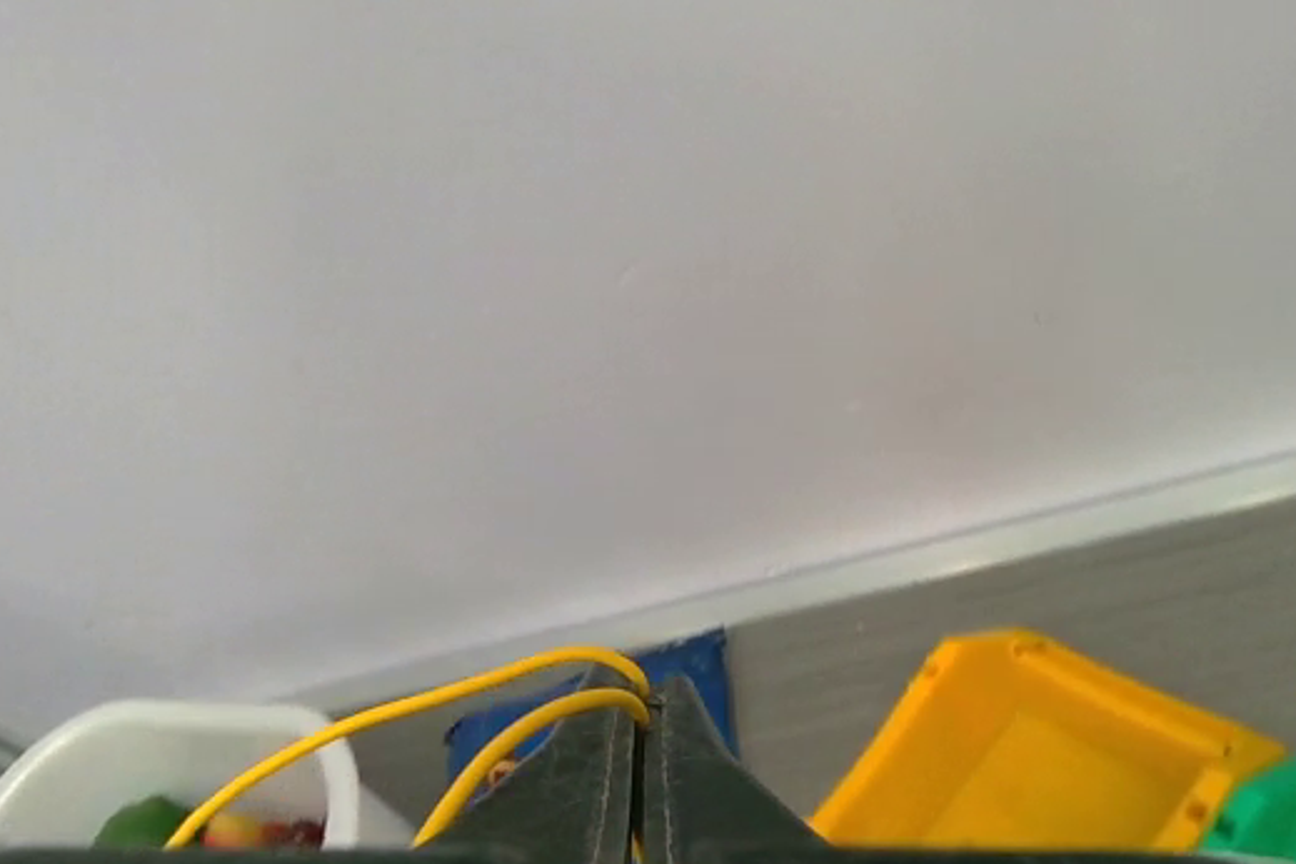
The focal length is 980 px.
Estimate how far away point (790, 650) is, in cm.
54.2
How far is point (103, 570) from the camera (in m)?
0.62
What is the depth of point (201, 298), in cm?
44.7
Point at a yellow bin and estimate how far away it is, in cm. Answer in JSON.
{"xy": [1017, 745], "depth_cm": 44.8}
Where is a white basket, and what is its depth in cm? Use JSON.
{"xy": [118, 752], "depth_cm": 53.9}
